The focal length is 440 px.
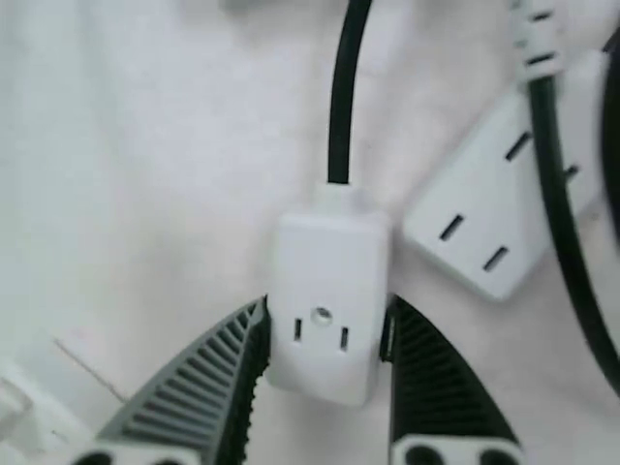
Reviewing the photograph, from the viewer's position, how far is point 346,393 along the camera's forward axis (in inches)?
4.22

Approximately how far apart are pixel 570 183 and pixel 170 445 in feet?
0.341

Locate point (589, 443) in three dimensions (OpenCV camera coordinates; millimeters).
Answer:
(84, 64, 132)

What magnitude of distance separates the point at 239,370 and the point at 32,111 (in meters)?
0.112

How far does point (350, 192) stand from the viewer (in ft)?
0.347

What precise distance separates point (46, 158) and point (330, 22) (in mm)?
102

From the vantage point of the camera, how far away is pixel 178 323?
0.497 feet

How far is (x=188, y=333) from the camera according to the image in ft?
0.498

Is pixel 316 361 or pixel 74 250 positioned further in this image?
pixel 74 250

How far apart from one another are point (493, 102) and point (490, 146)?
0.014 metres

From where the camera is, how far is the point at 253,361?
0.098 metres

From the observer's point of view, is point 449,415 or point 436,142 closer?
point 449,415

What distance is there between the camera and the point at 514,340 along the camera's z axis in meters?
0.128

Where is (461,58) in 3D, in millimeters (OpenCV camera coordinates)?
(38, -44, 111)

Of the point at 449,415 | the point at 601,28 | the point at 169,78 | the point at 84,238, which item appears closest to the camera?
the point at 449,415

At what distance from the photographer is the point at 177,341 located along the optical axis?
0.154m

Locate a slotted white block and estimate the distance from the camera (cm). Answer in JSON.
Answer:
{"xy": [475, 233], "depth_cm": 10.9}

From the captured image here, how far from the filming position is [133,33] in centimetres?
12.7
